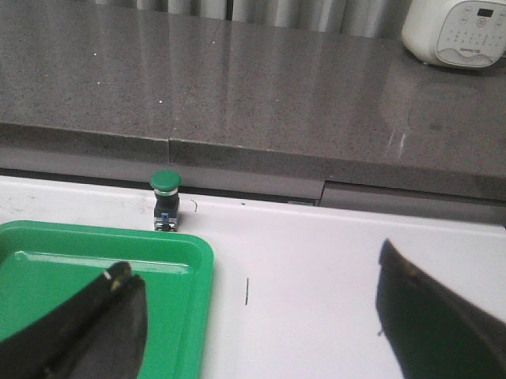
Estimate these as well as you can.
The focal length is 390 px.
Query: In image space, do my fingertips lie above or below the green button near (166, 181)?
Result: below
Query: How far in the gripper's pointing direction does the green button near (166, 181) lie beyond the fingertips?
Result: ~35.3 cm
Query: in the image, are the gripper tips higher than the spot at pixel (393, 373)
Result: yes
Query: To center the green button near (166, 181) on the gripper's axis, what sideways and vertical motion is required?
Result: 11.0 cm to the left; 9.9 cm down
